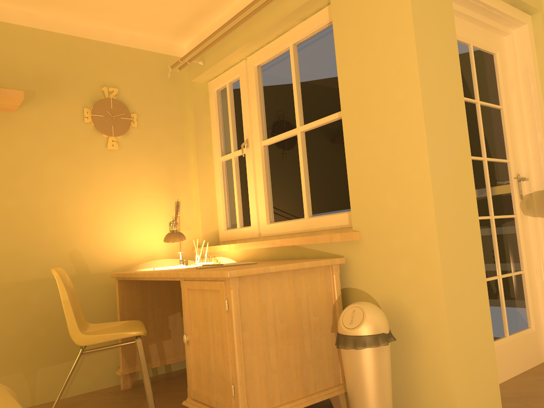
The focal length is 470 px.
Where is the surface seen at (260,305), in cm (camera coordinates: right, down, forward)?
(-5, 43, 201)

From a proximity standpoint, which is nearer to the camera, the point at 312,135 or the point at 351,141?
the point at 351,141

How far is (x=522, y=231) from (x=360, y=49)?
1495 mm

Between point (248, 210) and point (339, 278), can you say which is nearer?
point (339, 278)

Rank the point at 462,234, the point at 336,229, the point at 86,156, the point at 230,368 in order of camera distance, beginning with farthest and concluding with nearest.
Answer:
the point at 86,156 > the point at 336,229 > the point at 462,234 > the point at 230,368

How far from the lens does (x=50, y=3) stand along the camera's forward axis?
2900mm

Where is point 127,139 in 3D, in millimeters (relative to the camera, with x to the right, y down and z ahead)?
(-1004, -444, 3268)

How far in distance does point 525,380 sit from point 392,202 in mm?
1267

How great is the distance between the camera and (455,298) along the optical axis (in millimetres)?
1957

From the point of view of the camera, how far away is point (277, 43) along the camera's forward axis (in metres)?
2.95

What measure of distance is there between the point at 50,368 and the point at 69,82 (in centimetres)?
179

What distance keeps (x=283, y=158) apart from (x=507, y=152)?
1.35 metres

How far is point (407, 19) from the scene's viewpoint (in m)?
2.04

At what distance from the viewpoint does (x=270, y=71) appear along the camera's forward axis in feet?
10.0

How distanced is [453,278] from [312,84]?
1.38 meters

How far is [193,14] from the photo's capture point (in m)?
3.18

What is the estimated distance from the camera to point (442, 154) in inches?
79.9

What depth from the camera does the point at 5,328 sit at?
2.69 meters

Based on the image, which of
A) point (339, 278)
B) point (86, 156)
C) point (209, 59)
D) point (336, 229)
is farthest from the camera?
point (209, 59)

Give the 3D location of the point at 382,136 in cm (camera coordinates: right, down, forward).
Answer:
(50, -31, 215)

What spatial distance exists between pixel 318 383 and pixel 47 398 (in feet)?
5.54

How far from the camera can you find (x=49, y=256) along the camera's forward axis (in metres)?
2.87
